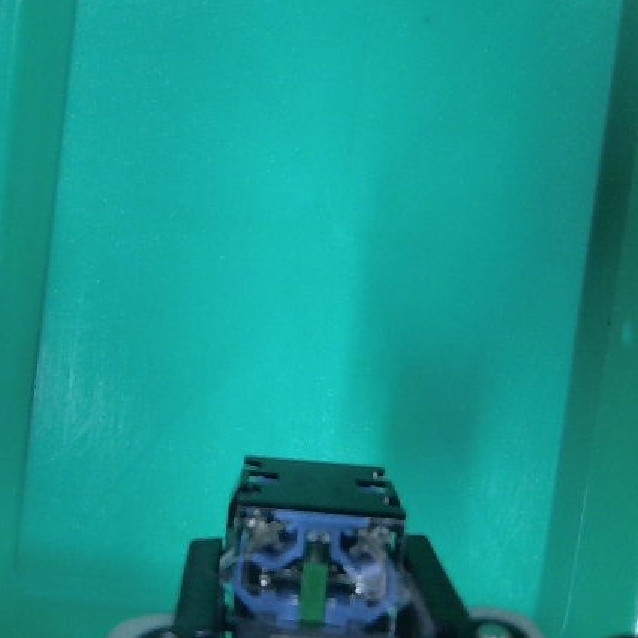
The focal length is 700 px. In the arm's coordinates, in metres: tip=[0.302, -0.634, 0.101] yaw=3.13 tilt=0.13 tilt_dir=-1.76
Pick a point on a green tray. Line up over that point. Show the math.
Green tray: at (388, 219)
Where the gripper would land: (307, 578)
Gap right in the picture: about 0.041 m
Gap up in the picture: about 0.098 m
Picture right, in the arm's axes = (cos(yaw), sin(yaw)) = (cos(3.13), sin(3.13)) = (-1.000, 0.012)
Picture up, in the arm's axes = (-sin(yaw), cos(yaw)) = (-0.012, -1.000)
Move = gap right * picture right + gap up * picture up = 0.041 * (-1.000, 0.012) + 0.098 * (-0.012, -1.000) = (-0.042, -0.098) m
Goal = tip + move = (0.302, -0.634) + (-0.042, -0.098) = (0.260, -0.732) m
Distance to move = sqrt((-0.042)^2 + (-0.098)^2) = 0.107 m
Lined up to begin with (within 0.02 m)? 0.107 >= 0.02, so no
